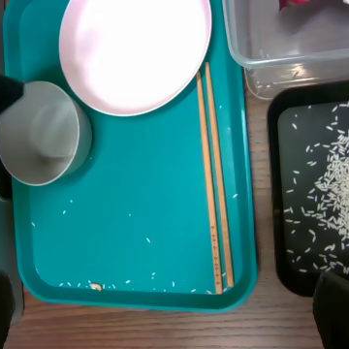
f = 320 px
the teal tray located at (126, 242) lateral position vs fingertips	0.044 metres to the left
gripper line to the pale pink plate located at (136, 51), vertical (wrist cam)	0.049 metres up
the pale grey-green bowl located at (45, 131) camera distance	0.410 metres
the black tray located at (280, 194) left/right of gripper	right
hand lateral shift for the pale pink plate located at (136, 51)	0.033 metres to the left
the pale grey-green bowl located at (45, 131) side relative to gripper (left/right)	left
